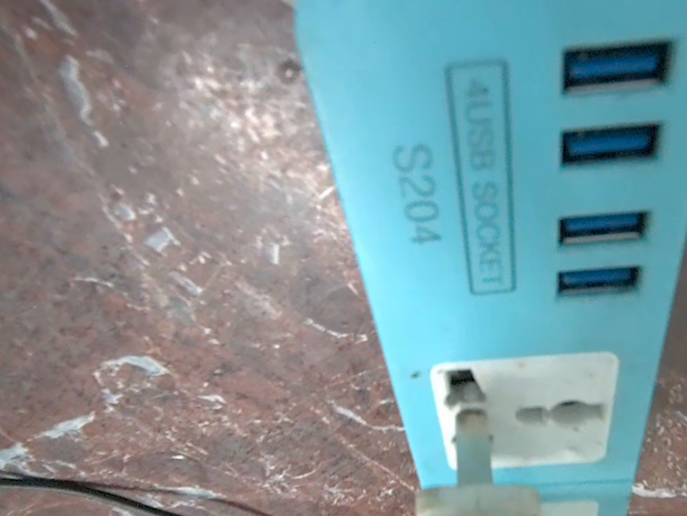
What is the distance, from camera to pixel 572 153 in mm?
64

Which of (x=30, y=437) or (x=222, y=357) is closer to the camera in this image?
(x=222, y=357)

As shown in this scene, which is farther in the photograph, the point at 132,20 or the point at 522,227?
the point at 132,20

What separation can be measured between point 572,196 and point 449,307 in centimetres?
2.6

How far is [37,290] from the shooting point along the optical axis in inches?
5.63

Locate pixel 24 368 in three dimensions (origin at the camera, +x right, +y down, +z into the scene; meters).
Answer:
(-0.081, 0.028, 0.163)

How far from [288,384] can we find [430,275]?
0.271ft

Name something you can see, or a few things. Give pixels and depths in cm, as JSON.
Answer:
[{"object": "stiff plug", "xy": [473, 511], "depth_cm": 7.6}]

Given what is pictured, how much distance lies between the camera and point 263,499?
0.192 meters

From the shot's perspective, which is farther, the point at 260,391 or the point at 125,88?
the point at 260,391

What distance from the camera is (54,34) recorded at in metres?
0.102

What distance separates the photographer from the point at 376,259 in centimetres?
7.8

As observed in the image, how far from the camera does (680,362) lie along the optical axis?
12.0 cm

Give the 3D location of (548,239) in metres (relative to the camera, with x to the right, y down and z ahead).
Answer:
(0.030, -0.003, 0.070)

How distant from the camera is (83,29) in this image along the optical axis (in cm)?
10.1

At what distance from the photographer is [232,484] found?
18.8cm

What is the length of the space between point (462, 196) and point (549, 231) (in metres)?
0.014
